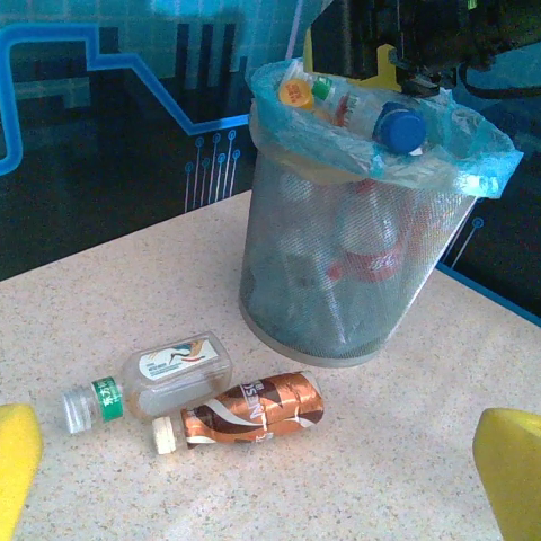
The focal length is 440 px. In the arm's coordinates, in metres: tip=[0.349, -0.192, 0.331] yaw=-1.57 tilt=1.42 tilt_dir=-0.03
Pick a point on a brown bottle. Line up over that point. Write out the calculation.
Brown bottle: pixel (249, 411)
Where the gripper would land: below the picture
Error right in the picture ≈ 0.041 m
Error up in the picture ≈ 0.198 m
Picture right, in the arm's axes = (cos(yaw), sin(yaw)) = (cos(-1.57), sin(-1.57)) = (0.001, -1.000)
Picture up, in the arm's axes = (-sin(yaw), cos(yaw)) = (1.000, 0.001)
Move = error right × picture right + error up × picture up = 0.041 × (0.001, -1.000) + 0.198 × (1.000, 0.001) = (0.198, -0.041) m
New position = tip + move = (0.349, -0.192) + (0.198, -0.041) = (0.547, -0.233) m
Length of the move = √(0.198² + (-0.041)²) = 0.202 m
Lined up before the move (within 0.02 m)? 0.202 ≥ 0.02, so no
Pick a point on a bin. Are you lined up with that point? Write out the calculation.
Bin: pixel (339, 293)
Where the gripper would land: below the picture
Error right in the picture ≈ 0.121 m
Error up in the picture ≈ 0.301 m
Picture right, in the arm's axes = (cos(yaw), sin(yaw)) = (cos(-1.57), sin(-1.57)) = (0.001, -1.000)
Picture up, in the arm's axes = (-sin(yaw), cos(yaw)) = (1.000, 0.001)
Move = error right × picture right + error up × picture up = 0.121 × (0.001, -1.000) + 0.301 × (1.000, 0.001) = (0.301, -0.121) m
New position = tip + move = (0.349, -0.192) + (0.301, -0.121) = (0.650, -0.313) m
Length of the move = √(0.301² + (-0.121)²) = 0.324 m
Lined up (within 0.02 m)? 0.324 ≥ 0.02, so no
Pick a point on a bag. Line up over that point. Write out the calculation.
Bag: pixel (475, 169)
Where the gripper would land: below the picture
Error right in the picture ≈ 0.184 m
Error up in the picture ≈ 0.281 m
Picture right, in the arm's axes = (cos(yaw), sin(yaw)) = (cos(-1.57), sin(-1.57)) = (0.001, -1.000)
Picture up, in the arm's axes = (-sin(yaw), cos(yaw)) = (1.000, 0.001)
Move = error right × picture right + error up × picture up = 0.184 × (0.001, -1.000) + 0.281 × (1.000, 0.001) = (0.281, -0.184) m
New position = tip + move = (0.349, -0.192) + (0.281, -0.184) = (0.630, -0.376) m
Length of the move = √(0.281² + (-0.184)²) = 0.336 m
Lined up before the move (within 0.02 m)? 0.336 ≥ 0.02, so no
